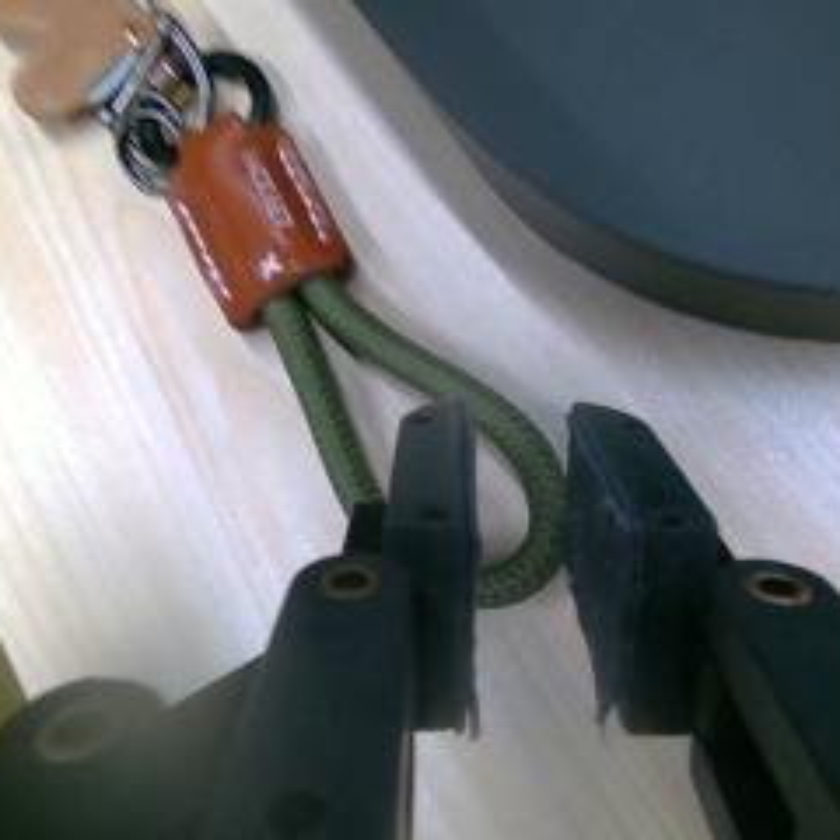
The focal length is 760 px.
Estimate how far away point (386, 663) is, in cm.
5.9
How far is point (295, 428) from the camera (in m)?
0.14
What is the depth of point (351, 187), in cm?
14.0
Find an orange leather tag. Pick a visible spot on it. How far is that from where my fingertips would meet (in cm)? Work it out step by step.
Where the fingertips would meet: at (510, 463), depth ≈ 11.2 cm
Orange leather tag: at (257, 225), depth ≈ 13.6 cm
Ahead = object depth - fingertip depth = 13.6 - 11.2 = 2.4 cm
Right of the fingertips ≈ -4.3 cm
Down from the fingertips ≈ -4.1 cm
Straight-line distance = sqrt(ahead^2 + right^2 + down^2) = sqrt(2.4^2 + (-4.3)^2 + (-4.1)^2) = 6.4 cm
